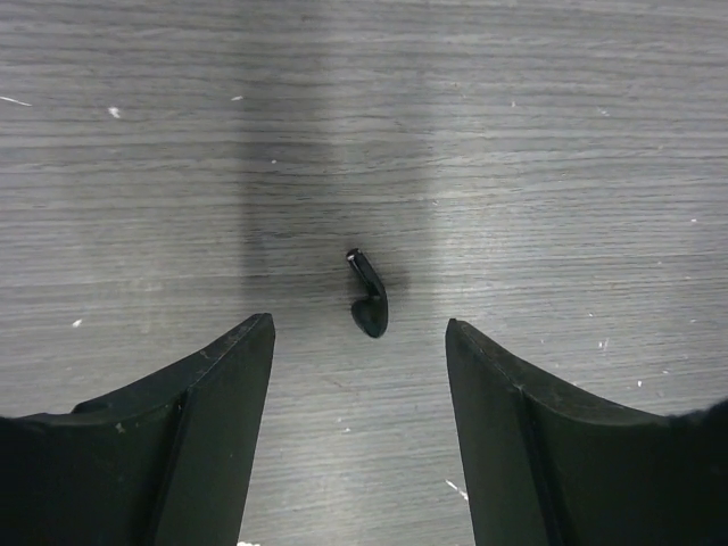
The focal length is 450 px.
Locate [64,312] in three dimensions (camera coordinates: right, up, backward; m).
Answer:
(-0.103, -0.013, -0.151)

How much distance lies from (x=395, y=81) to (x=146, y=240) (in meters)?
0.10

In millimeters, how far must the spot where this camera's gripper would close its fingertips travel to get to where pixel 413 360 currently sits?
43

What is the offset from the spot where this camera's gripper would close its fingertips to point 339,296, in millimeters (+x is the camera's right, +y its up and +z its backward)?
(-7, 9, -17)

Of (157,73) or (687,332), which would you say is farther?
(687,332)

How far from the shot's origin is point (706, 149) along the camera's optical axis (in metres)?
0.17

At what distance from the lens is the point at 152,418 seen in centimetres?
6.6

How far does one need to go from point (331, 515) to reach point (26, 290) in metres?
0.15

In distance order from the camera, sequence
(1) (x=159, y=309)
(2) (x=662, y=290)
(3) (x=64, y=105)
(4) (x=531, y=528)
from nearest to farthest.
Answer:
(4) (x=531, y=528) → (3) (x=64, y=105) → (1) (x=159, y=309) → (2) (x=662, y=290)

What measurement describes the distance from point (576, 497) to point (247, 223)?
12.3 centimetres

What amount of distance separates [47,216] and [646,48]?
20.9 centimetres

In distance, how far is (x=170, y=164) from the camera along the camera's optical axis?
14.1 centimetres

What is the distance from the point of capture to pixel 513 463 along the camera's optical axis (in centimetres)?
8.4

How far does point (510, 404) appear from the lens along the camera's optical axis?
8.6 centimetres

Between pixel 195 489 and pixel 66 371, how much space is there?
107 millimetres

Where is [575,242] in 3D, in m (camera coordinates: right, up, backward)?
(0.083, 0.013, -0.175)

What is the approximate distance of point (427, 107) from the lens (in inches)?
5.83

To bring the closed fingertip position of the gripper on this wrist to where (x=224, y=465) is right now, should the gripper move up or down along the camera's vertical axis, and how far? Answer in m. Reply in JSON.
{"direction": "down", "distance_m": 0.026}

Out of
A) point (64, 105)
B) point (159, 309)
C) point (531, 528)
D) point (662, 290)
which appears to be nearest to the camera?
point (531, 528)

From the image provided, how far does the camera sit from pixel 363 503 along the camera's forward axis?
0.667 ft

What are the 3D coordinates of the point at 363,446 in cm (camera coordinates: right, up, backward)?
(0.0, -7.4, -19.2)

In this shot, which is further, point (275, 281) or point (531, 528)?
point (275, 281)

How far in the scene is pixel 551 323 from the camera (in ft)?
0.61

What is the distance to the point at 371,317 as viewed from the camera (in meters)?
0.17

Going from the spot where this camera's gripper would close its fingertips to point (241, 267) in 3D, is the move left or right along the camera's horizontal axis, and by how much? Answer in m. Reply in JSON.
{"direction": "left", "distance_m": 0.041}

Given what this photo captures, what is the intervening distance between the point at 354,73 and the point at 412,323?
3.65 inches

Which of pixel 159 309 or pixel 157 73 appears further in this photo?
pixel 159 309
